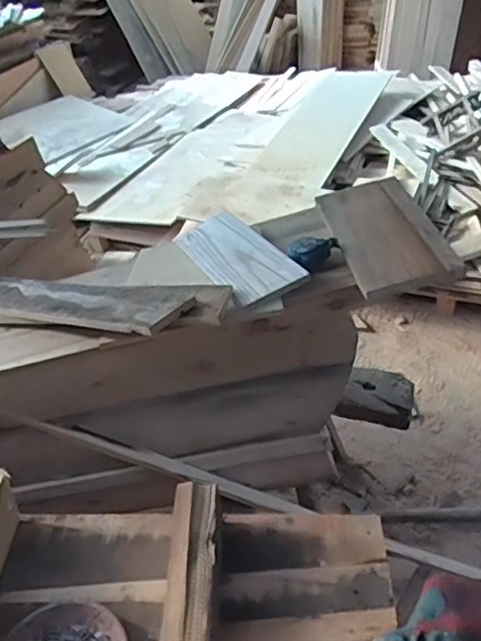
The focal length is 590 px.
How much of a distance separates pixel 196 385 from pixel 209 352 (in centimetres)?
7.6

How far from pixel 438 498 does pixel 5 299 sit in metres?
1.300

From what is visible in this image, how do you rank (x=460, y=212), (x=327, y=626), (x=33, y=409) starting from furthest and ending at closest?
(x=460, y=212), (x=33, y=409), (x=327, y=626)

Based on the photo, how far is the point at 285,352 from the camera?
1046mm

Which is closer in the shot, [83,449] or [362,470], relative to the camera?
[83,449]

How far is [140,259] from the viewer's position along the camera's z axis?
1.210 m

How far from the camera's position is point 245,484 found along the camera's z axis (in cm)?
117.3

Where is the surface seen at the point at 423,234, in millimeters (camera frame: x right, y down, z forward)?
(311, -146, 1012)

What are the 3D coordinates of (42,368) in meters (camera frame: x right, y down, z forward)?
(-0.343, 0.083, 1.032)

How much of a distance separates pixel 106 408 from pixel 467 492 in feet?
3.829

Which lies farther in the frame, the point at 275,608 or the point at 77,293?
the point at 77,293

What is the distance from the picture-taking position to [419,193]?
109.35 inches

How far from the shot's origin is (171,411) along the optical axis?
43.08 inches

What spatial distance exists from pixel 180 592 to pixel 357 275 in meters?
0.561

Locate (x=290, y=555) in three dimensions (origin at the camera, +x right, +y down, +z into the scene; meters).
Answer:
(0.072, 0.338, 0.852)

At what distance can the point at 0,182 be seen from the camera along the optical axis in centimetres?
182.1

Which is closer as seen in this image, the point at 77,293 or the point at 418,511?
the point at 77,293

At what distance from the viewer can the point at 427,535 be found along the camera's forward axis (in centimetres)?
162.1

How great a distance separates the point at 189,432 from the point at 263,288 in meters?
0.322

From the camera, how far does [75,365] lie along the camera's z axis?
1.028 m

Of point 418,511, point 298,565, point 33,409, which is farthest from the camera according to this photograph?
point 418,511

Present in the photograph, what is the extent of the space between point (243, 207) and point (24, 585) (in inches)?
76.72

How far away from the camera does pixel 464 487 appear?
173.4 centimetres
